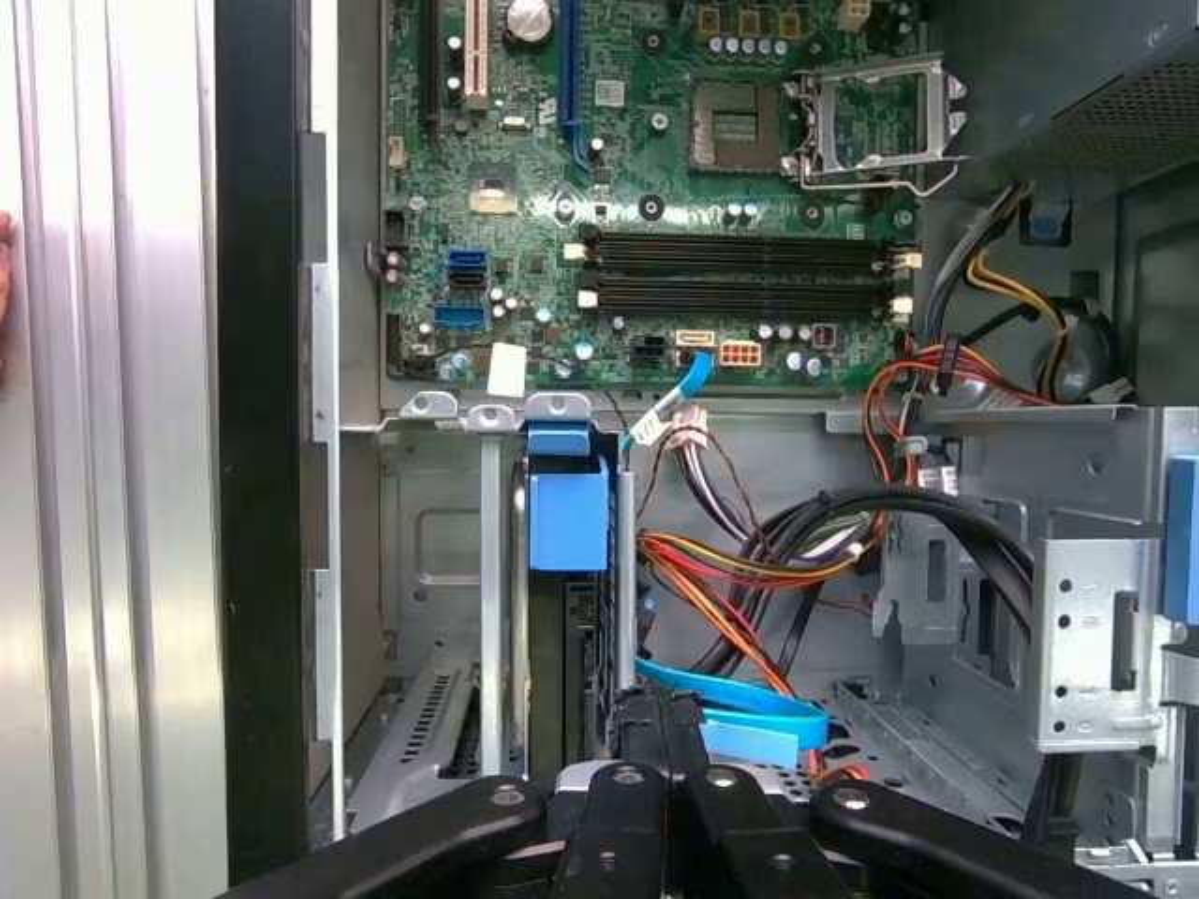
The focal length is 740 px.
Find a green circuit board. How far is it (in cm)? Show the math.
Location: (489, 176)
Edge pixels: (387, 191), (909, 196)
Size in the image = sqrt((909 - 387)^2 + (196 - 191)^2) = 522 px
True size ≈ 24.0 cm
Depth = focal length * true size / size in the image = 740 * 24.0 / 522 = 34.0 cm
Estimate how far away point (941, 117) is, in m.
0.32
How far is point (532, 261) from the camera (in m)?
0.33
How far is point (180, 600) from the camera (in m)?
0.35
